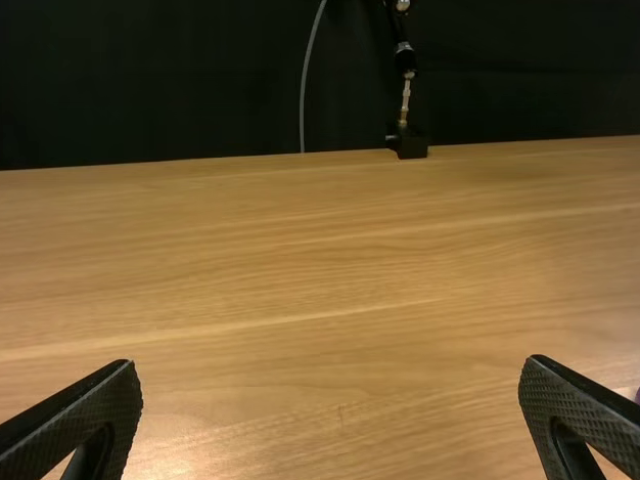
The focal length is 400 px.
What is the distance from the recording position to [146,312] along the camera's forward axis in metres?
0.32

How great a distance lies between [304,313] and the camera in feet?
1.05

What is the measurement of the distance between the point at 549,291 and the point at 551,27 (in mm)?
566

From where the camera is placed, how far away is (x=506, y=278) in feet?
1.19

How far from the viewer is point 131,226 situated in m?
0.42

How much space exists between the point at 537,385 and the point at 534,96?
80.9cm

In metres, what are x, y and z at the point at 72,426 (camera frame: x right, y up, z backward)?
(-0.039, -0.029, -0.063)

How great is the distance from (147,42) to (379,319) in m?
0.51

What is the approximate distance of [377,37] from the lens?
61.9 cm

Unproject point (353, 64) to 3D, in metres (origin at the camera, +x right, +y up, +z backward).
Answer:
(0.053, 0.278, -0.632)

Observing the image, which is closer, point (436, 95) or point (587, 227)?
point (587, 227)

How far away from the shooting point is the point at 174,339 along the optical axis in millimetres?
294

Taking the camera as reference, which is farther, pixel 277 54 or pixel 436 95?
pixel 436 95

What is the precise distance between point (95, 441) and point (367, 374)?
8.81 inches

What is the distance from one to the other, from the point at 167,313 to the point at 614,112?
905 mm

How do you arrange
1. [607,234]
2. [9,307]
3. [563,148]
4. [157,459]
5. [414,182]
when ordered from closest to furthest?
[157,459] → [9,307] → [607,234] → [414,182] → [563,148]

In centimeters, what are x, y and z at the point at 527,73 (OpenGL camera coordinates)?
(37.5, 30.2, -71.2)

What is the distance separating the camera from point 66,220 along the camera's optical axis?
43.1cm

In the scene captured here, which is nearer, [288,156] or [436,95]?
[288,156]

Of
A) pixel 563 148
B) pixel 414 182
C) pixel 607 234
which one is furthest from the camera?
pixel 563 148

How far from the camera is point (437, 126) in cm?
73.2

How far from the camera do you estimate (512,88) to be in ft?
2.37

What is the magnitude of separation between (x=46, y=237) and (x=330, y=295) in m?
0.30
